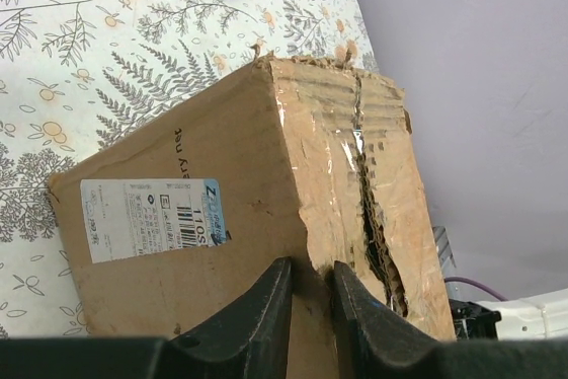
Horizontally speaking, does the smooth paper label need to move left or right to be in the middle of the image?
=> right
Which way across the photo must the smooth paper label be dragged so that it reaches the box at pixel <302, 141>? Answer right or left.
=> right
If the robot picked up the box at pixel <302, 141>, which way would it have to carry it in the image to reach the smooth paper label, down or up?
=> down
